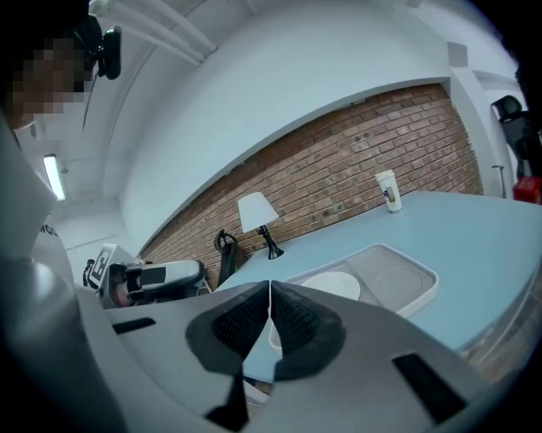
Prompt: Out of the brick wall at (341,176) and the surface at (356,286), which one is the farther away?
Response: brick wall at (341,176)

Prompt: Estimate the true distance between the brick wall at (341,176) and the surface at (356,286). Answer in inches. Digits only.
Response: 28.0

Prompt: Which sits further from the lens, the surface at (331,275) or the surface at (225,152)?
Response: surface at (225,152)

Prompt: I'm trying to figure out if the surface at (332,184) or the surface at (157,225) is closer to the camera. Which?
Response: surface at (332,184)

